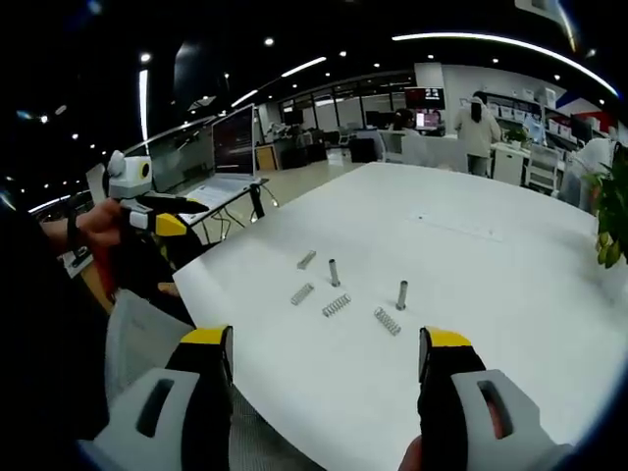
The image puts the spot at [351, 140] at a depth of 453.0 cm.
The estimated depth of the spot at [307, 396] from the camera is 21.6 cm.
Given the spot at [179, 178] and the spot at [433, 243], the farther one from the lens is the spot at [179, 178].
The image puts the spot at [219, 344] at a depth of 8.0 cm.
Of the spot at [340, 119] and the spot at [366, 328], the camera is closer to the spot at [366, 328].
Going straight from the spot at [219, 344] to the spot at [179, 178] covers 647.5 cm.
